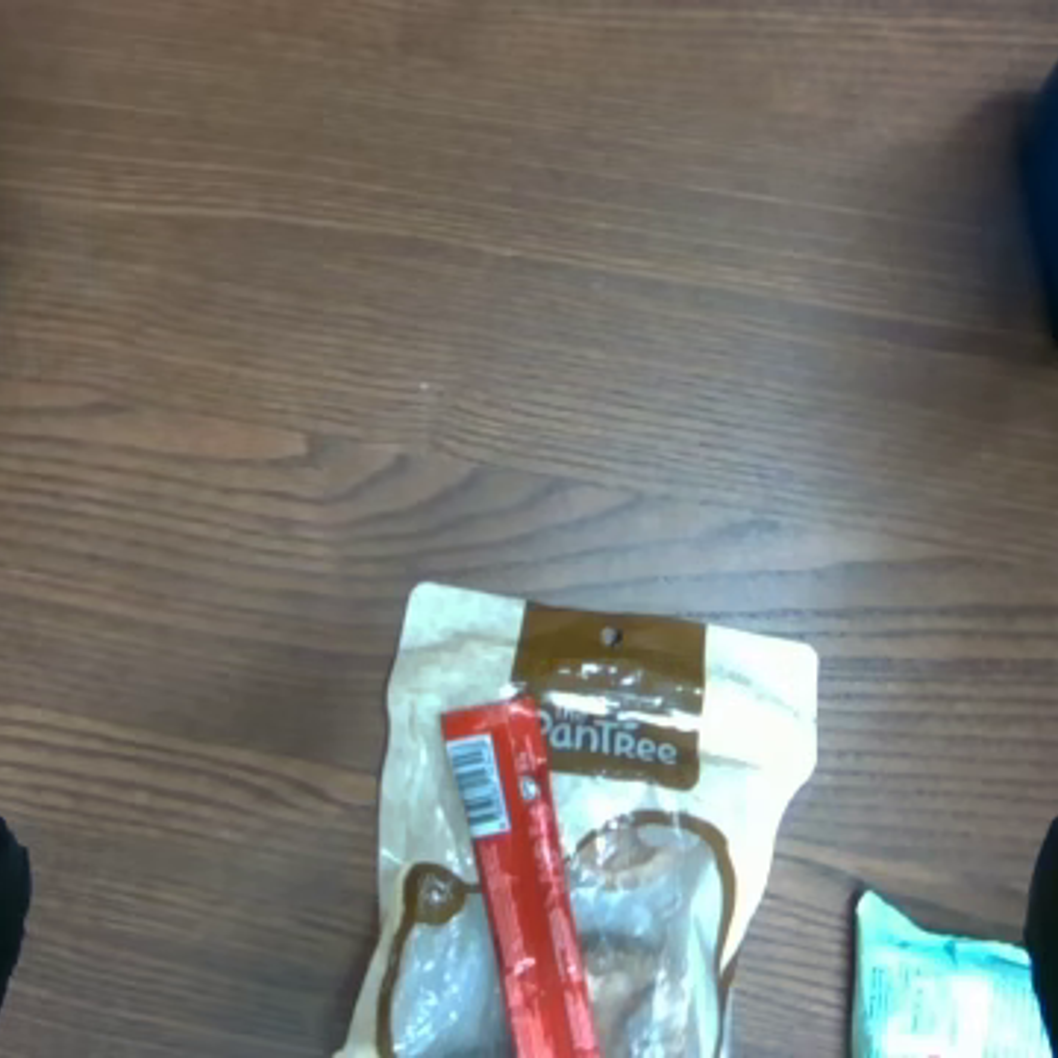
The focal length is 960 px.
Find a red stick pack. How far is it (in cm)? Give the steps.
Position in the image: (495, 736)
Opposite edges: (487, 891), (565, 875)
Span in pixels = √((565 - 487)² + (891 - 875)²) = 80 px
Real span ≈ 2.6 cm
Distance = focal length × real span / span in pixels = 960 × 2.6 / 80 = 31.2 cm
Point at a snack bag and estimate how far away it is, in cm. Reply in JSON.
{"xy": [677, 700], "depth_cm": 34.2}
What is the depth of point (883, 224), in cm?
39.5
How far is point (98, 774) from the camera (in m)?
0.35
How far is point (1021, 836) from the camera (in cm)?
35.4
